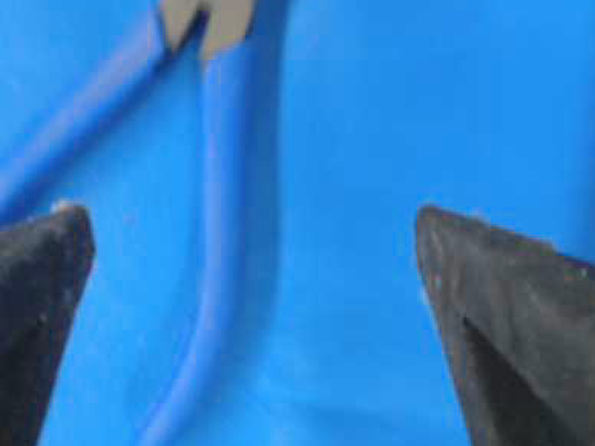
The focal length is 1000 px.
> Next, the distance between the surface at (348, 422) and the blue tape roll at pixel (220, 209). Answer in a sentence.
I don't see the blue tape roll anywhere in the frame.
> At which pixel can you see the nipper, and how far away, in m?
(229, 135), 0.211 m
